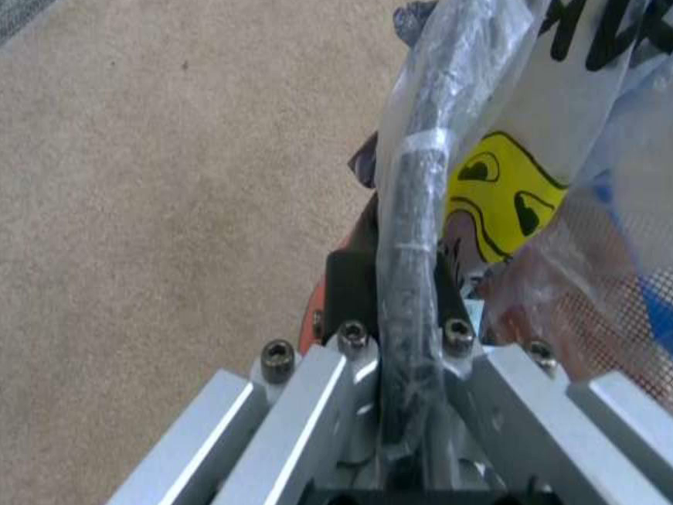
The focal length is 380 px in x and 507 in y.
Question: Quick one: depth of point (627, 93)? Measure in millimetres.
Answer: 145 millimetres

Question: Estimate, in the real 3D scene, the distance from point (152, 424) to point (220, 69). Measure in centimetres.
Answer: 32.9 centimetres

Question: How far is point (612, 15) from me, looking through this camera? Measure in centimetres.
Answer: 12.3 centimetres

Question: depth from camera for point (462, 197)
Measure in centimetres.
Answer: 19.1 centimetres

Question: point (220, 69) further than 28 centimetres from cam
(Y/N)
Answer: Y

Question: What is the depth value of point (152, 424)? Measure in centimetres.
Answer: 36.2 centimetres

